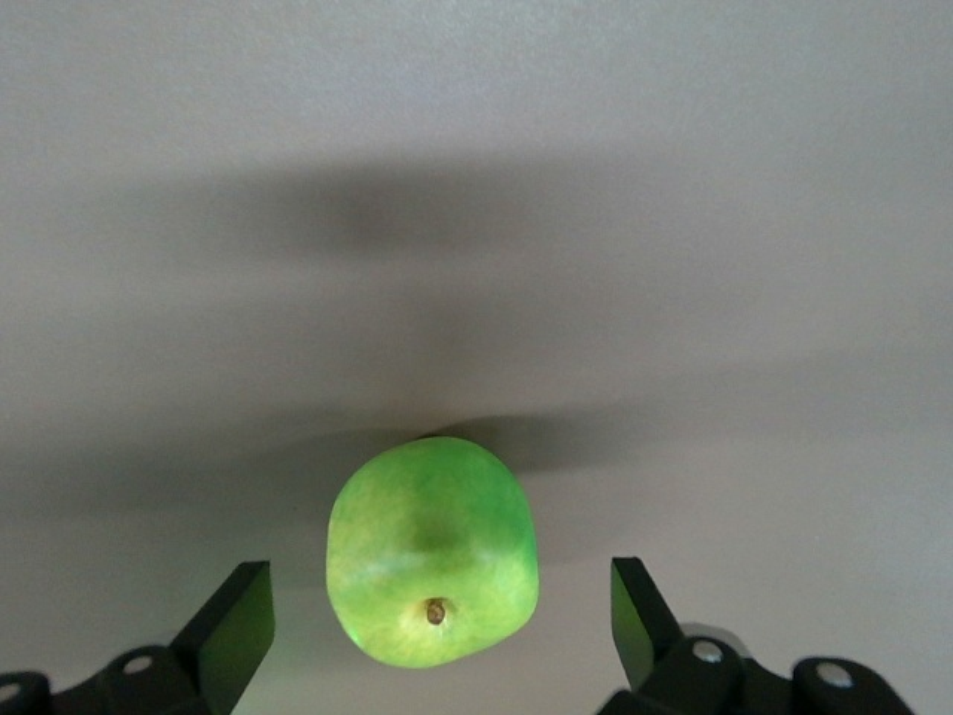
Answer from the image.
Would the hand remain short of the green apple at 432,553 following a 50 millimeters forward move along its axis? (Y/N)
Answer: N
